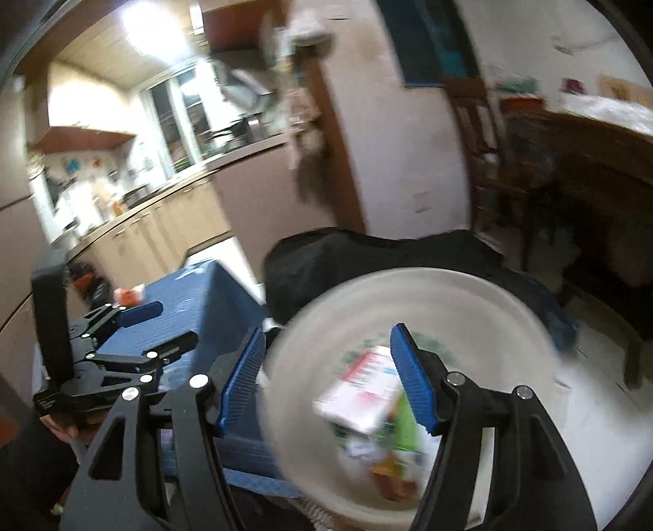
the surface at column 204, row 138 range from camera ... 96.5 inches.
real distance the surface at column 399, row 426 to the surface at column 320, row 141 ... 37.7 inches.
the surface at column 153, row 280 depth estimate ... 59.4 inches.
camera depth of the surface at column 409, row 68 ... 31.7 inches.
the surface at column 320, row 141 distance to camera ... 35.2 inches.
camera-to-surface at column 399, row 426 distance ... 8.2 inches.
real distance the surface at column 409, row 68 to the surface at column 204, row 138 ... 102.2 inches.
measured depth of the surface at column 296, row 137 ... 35.5 inches.
